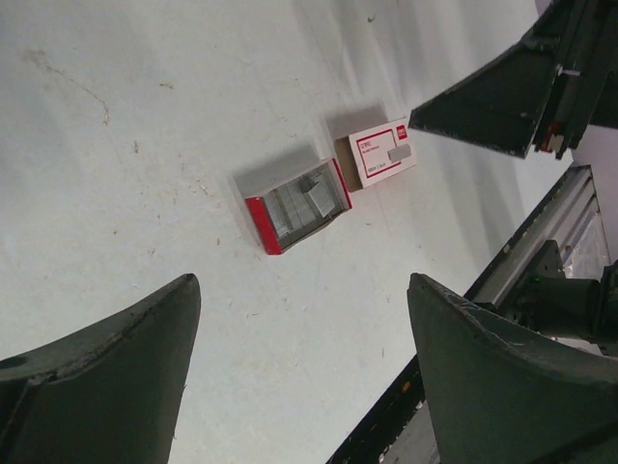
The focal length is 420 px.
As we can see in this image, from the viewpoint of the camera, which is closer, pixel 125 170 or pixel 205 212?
pixel 125 170

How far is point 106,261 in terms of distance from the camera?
0.187 meters

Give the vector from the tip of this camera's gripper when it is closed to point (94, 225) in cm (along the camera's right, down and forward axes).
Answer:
(-9.4, -2.1, 3.5)

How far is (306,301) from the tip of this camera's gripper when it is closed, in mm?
115

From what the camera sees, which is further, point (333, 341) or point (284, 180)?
point (333, 341)

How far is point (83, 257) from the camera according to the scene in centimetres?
18.1

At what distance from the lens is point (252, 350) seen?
0.234 meters

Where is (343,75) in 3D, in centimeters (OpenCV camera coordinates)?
(2.4, -11.1, 29.7)

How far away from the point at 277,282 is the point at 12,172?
14.1 centimetres

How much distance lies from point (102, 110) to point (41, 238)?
0.209 ft

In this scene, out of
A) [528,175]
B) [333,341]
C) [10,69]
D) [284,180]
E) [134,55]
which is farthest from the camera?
[528,175]

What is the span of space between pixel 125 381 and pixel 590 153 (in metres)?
0.733

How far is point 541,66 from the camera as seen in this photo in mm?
233

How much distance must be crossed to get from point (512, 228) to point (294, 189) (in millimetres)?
317

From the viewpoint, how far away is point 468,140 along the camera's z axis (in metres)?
0.267

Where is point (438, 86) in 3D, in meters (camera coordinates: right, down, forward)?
(0.119, -0.133, 0.379)

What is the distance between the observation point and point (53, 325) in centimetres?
17.2

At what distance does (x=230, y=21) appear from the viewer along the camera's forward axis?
23.8cm

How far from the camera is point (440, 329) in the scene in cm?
11.2

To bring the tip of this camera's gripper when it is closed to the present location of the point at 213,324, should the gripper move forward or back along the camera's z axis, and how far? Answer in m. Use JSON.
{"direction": "forward", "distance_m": 0.070}

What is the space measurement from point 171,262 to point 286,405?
111 millimetres

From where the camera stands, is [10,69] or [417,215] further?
[417,215]

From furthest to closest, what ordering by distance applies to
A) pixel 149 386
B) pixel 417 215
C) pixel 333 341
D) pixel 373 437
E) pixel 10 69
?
pixel 417 215
pixel 373 437
pixel 333 341
pixel 10 69
pixel 149 386

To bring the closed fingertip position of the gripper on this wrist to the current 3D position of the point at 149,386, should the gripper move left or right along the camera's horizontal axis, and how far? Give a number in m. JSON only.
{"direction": "left", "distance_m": 0.037}

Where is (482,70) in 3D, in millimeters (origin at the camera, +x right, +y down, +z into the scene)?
(105, -98, 250)

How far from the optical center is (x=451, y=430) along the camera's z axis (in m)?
0.105

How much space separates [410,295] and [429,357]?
0.085ft
